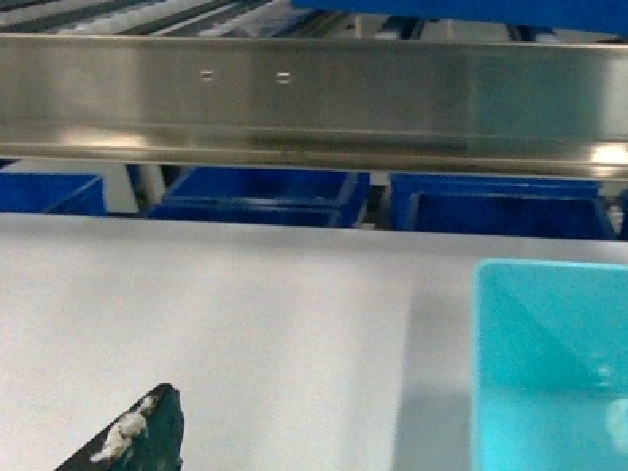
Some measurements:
**Question:** Camera distance of the spot at pixel 371,427? A rough figure will do.
**Answer:** about 39 centimeters

**Question:** So how far is the spot at pixel 371,427 from the spot at pixel 536,467? A rough figure will do.
**Answer:** about 10 centimeters

**Question:** camera-to-spot at pixel 383,338 minus camera-to-spot at pixel 527,339? A rough figure will do.
**Answer:** about 8 centimeters

**Question:** Between the spot at pixel 383,338 and the spot at pixel 54,279, how far is it? A rough figure will do.
**Answer:** about 28 centimeters

